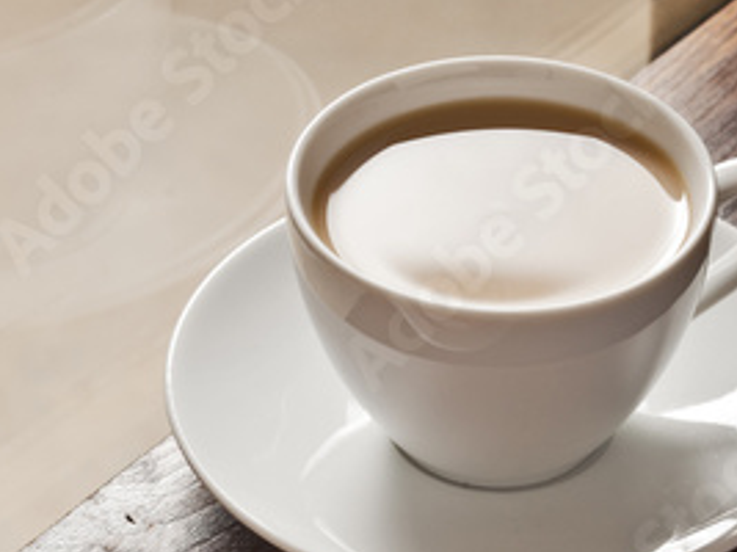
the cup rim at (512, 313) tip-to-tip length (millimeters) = 94
